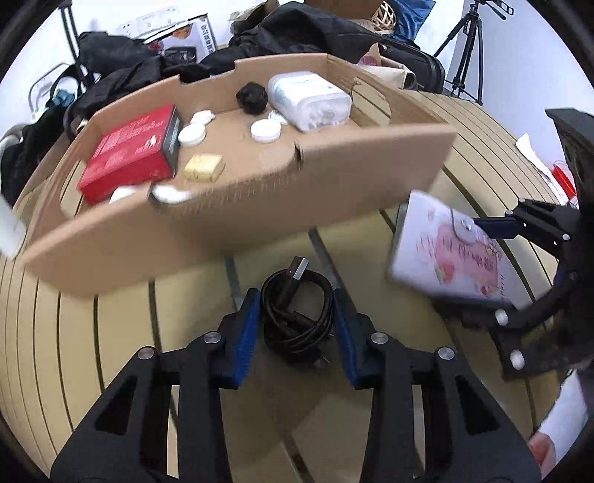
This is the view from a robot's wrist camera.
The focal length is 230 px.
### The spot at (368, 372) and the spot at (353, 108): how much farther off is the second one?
about 6.5 inches

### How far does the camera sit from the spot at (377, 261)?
about 5.6 inches

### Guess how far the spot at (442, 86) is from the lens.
about 14.3 inches

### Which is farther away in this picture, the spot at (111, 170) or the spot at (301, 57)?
the spot at (301, 57)

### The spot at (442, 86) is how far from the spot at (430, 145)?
about 18.2 inches

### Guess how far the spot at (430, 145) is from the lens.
about 4.6 inches

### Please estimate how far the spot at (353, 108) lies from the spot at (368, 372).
about 10.0 inches

